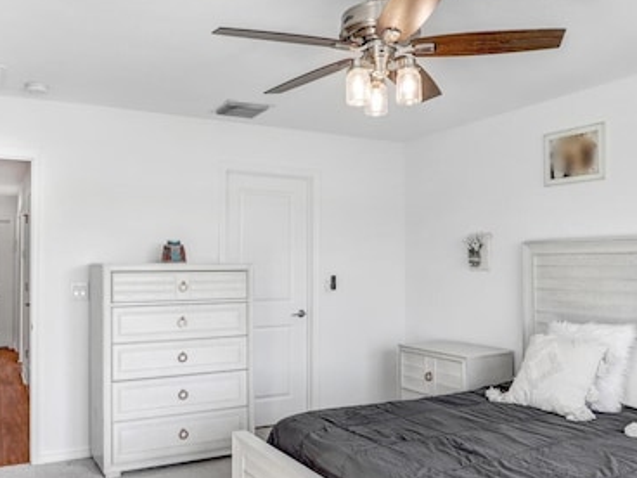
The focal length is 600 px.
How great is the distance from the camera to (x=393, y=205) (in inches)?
210

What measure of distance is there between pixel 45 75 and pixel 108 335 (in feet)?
5.08

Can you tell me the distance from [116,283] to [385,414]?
1786 mm

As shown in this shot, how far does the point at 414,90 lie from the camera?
2139 millimetres

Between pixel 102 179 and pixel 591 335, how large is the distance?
10.4 feet

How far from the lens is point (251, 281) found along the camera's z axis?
4.12 m

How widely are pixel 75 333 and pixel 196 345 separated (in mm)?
842

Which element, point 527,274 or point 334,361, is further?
point 334,361

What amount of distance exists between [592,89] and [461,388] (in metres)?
2.02

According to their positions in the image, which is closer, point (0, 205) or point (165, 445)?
point (165, 445)

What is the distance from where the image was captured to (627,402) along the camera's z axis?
3153 mm

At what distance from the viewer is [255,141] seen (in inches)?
184

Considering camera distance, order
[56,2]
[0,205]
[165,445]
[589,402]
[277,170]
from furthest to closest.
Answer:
[0,205] > [277,170] > [165,445] > [589,402] > [56,2]

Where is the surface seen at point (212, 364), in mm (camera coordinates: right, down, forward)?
(-706, 828, 3917)

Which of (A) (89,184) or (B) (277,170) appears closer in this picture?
(A) (89,184)

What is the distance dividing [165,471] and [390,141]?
320 cm

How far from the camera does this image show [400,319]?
5308mm

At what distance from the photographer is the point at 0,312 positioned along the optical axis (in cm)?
899

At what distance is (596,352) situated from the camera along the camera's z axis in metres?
3.18

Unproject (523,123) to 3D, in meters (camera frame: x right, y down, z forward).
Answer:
(1.39, -0.78, 4.27)

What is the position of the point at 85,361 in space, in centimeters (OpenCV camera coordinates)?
(-157, 82, 396)

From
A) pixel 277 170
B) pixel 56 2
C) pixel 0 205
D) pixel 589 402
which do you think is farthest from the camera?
pixel 0 205

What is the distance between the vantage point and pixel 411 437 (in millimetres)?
2611
